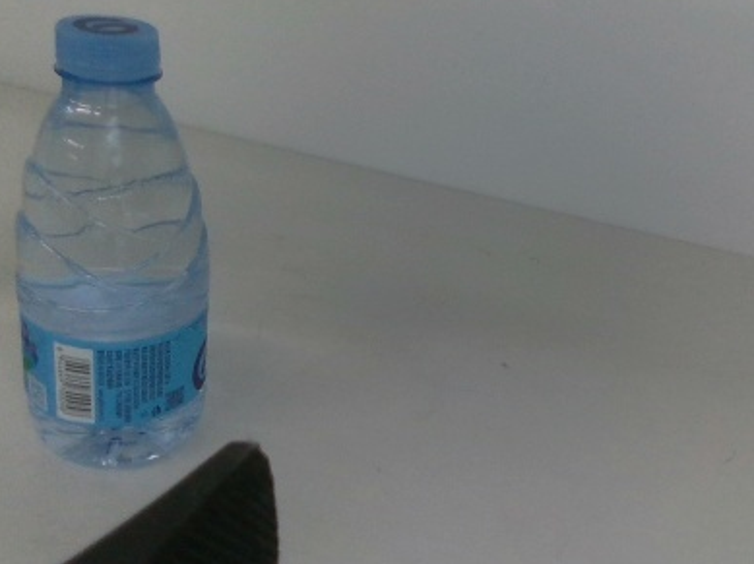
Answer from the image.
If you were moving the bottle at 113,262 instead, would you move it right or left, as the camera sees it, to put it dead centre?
right
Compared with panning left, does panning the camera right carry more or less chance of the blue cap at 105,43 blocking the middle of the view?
less
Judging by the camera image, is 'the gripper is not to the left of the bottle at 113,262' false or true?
true
